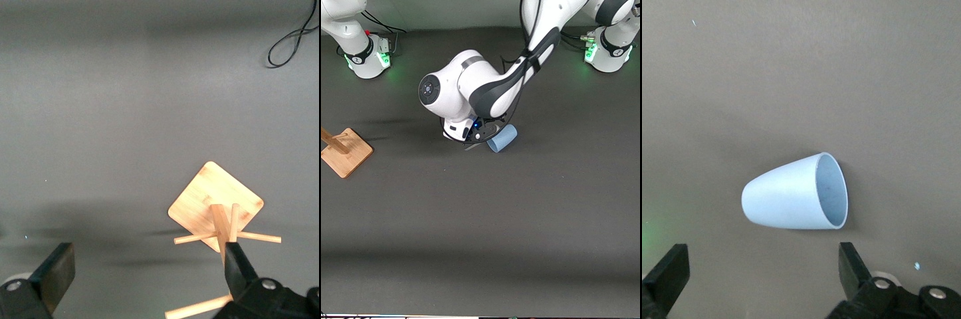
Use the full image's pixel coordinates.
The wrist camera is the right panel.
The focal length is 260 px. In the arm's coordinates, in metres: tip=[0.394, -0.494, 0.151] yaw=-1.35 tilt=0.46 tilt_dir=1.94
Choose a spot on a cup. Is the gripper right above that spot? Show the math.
Cup: pixel (795, 192)
Going straight down, the gripper lands at: (810, 215)
Gap right in the picture ≈ -0.014 m
Gap up in the picture ≈ 0.022 m
Picture right, in the arm's axes = (cos(yaw), sin(yaw)) = (cos(-1.35), sin(-1.35)) = (0.219, -0.976)
Picture up, in the arm's axes = (-sin(yaw), cos(yaw)) = (0.976, 0.219)
Move = gap right × picture right + gap up × picture up = -0.014 × (0.219, -0.976) + 0.022 × (0.976, 0.219) = (0.018, 0.018) m
Target = tip + move = (0.394, -0.494) + (0.018, 0.018) = (0.412, -0.476) m
Distance to move = √(0.018² + 0.018²) = 0.025 m
Lined up (within 0.02 m)? 0.025 ≥ 0.02, so no
